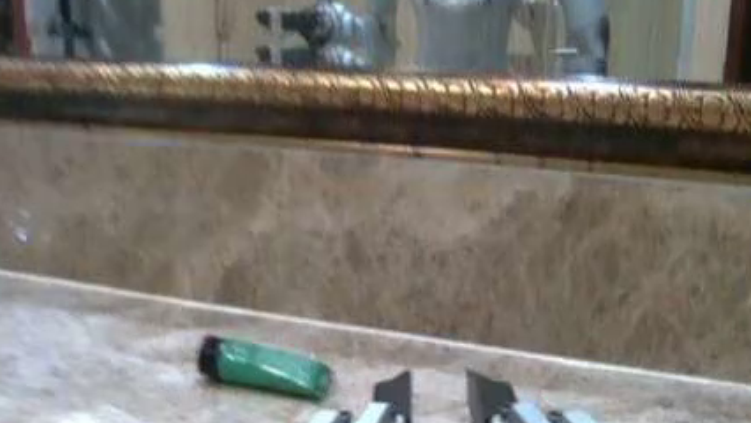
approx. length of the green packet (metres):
0.102
